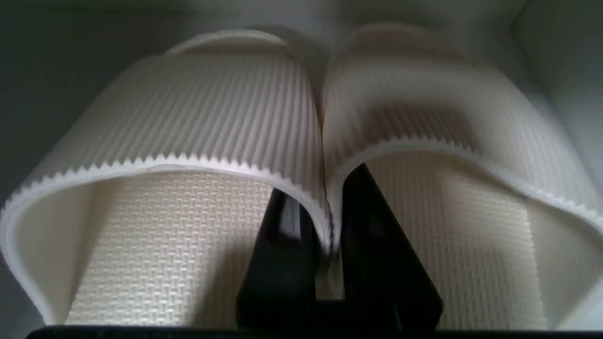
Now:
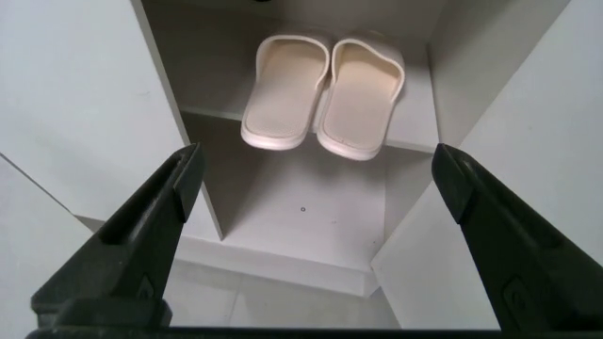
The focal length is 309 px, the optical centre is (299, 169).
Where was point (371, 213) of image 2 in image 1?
out of view
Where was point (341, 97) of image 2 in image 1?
out of view
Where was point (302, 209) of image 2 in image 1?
out of view
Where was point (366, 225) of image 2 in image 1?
out of view
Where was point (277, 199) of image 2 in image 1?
out of view
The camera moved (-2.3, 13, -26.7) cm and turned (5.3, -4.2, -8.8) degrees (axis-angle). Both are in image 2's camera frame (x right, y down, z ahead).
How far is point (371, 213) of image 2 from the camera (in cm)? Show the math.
In image 1: out of view, so can't triangulate
Depth by eye ≈ 47.9 cm
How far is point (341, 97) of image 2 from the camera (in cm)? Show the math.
In image 1: out of view, so can't triangulate
Depth by eye ≈ 31.1 cm
